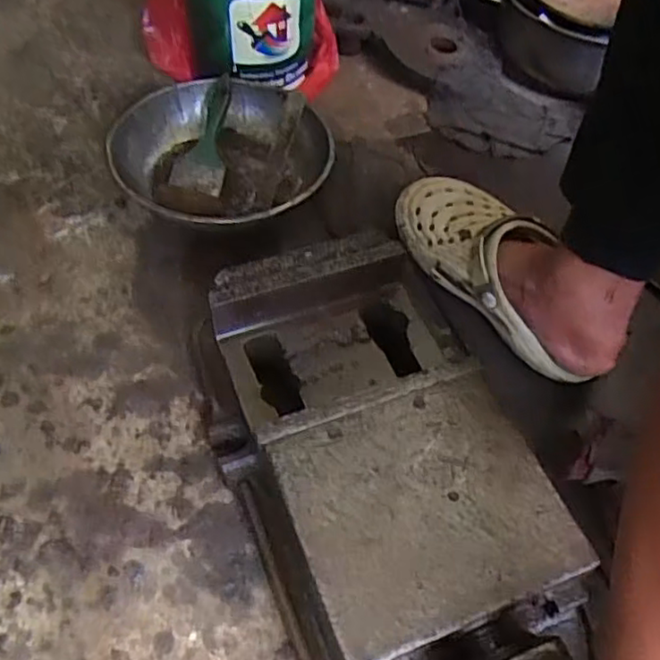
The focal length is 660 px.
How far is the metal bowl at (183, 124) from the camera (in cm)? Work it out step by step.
Edge pixels: (106, 153), (335, 153)
Real span ≈ 26.7 cm
Span in pixels = 335 - 106 = 229 px
Depth = focal length * real span / span in pixels = 660 * 26.7 / 229 = 77.0 cm
